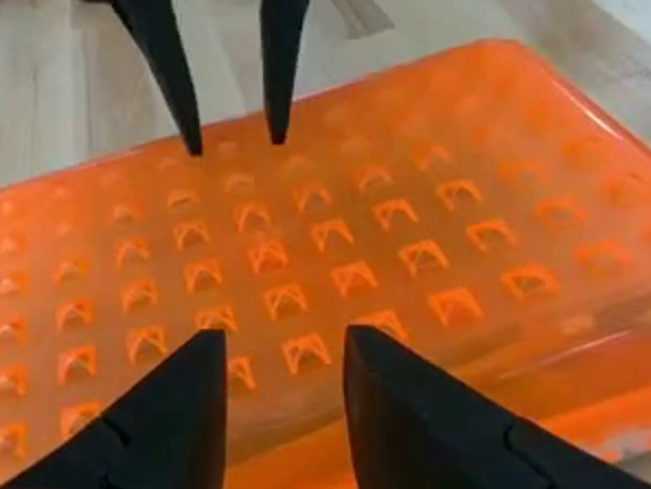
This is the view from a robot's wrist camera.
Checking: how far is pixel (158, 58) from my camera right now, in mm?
That's 195mm.
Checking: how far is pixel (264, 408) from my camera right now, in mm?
That's 145mm.
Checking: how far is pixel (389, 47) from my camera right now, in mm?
That's 364mm.
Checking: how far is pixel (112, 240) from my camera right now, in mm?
That's 186mm.
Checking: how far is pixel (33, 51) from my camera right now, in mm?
That's 426mm.
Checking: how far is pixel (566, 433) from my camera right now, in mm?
That's 152mm.
